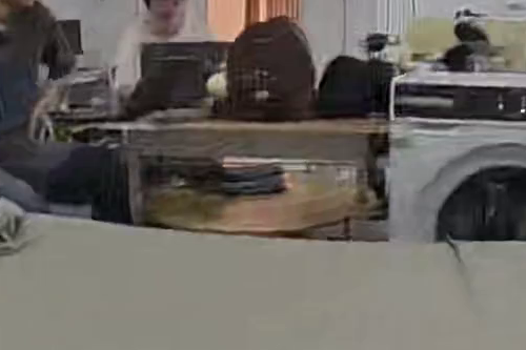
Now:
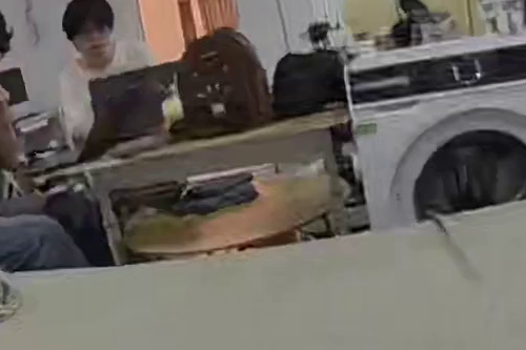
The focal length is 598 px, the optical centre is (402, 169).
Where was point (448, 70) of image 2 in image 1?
[494, 101]
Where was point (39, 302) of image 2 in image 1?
[48, 243]
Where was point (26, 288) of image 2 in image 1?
[38, 228]
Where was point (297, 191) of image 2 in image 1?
[324, 193]
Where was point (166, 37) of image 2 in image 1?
[229, 19]
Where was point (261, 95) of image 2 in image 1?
[306, 90]
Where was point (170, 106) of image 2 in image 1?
[216, 83]
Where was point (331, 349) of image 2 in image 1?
[322, 346]
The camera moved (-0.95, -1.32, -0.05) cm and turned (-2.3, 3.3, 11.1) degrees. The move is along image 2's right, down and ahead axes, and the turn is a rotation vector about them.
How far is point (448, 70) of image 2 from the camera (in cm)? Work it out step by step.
Match in image 1: (494, 101)
Lens distortion: small
Corrected for the turn = (494, 101) rotated by (2.3, -3.3, -11.1) degrees = (443, 64)
Disparity in y = 64 - 70 = -6 px, too small to triangulate
Estimated depth ≈ 140.5 cm
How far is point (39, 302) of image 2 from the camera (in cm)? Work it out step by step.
Match in image 1: (48, 243)
Lens distortion: too large to triangulate
Estimated depth ≈ 93.6 cm
